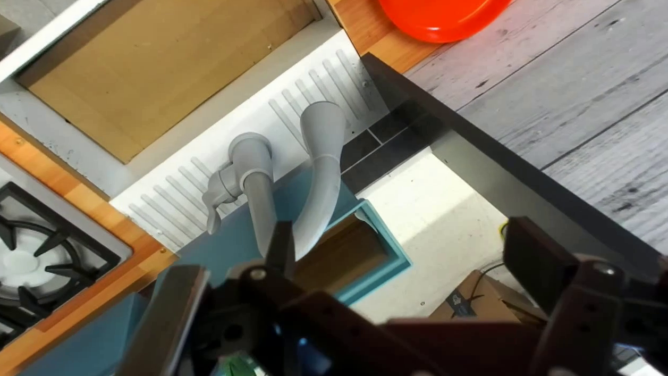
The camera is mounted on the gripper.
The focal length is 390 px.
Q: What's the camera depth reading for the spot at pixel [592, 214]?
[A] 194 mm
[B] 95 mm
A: [A]
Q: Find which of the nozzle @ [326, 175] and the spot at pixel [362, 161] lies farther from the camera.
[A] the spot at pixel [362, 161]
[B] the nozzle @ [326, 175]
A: [A]
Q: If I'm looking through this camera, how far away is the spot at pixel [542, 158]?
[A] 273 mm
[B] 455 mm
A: [A]
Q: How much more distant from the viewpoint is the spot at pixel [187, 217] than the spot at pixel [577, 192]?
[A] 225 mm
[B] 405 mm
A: [A]
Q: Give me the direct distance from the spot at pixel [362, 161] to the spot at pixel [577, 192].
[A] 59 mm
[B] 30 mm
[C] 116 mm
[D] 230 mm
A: [D]
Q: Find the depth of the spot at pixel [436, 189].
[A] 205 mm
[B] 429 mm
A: [B]
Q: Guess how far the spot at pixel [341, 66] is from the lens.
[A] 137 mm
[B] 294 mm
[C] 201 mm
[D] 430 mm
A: [D]
